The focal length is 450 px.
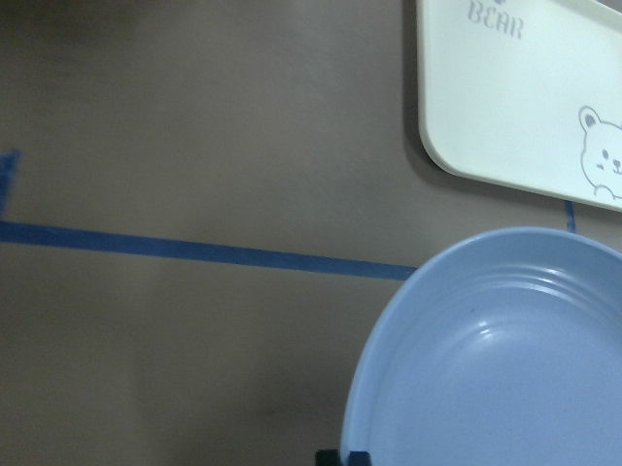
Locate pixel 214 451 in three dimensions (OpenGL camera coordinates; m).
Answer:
(-0.048, -0.106, -0.221)

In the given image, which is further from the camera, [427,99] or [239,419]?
[427,99]

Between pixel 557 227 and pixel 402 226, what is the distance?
0.481ft

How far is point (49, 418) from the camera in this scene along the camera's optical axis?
19.7 centimetres

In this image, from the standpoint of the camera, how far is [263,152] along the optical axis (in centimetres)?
26.7

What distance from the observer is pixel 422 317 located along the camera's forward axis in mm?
188

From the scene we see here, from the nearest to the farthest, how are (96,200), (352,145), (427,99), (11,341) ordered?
(11,341), (96,200), (352,145), (427,99)

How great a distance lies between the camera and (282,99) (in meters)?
0.280

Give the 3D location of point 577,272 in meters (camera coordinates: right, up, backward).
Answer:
(0.125, -0.017, -0.212)

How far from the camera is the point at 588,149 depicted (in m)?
0.386

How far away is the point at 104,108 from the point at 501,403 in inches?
9.53

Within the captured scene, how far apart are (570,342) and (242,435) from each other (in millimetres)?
165

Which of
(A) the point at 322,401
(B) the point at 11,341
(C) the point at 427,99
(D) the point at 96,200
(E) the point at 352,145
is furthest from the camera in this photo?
(C) the point at 427,99

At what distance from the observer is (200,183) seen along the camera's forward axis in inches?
9.76

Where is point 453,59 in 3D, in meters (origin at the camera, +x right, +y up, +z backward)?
(0.107, 0.134, -0.342)

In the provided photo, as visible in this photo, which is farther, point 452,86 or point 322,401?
point 452,86

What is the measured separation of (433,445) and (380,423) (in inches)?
1.05

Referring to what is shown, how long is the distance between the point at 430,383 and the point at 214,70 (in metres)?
0.207

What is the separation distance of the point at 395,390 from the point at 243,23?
23.2 cm

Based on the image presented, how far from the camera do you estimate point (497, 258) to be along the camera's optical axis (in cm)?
20.1

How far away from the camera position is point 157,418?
215 mm

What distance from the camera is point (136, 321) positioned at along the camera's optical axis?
8.65 inches
